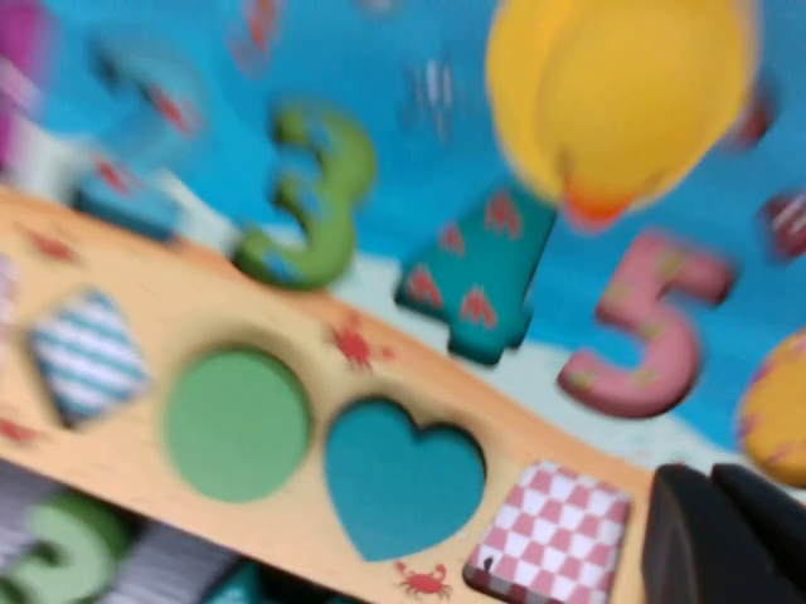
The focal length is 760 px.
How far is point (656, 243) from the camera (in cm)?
16.0
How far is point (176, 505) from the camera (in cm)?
18.0
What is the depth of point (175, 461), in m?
0.172
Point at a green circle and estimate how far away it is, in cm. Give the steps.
Location: (239, 418)
Edge pixels: (238, 349), (238, 501)
Span in the image = 501 - 349 = 152 px
Physical span ≈ 3.5 cm
Depth = focal length × physical span / span in the image = 760 × 3.5 / 152 = 17.5 cm
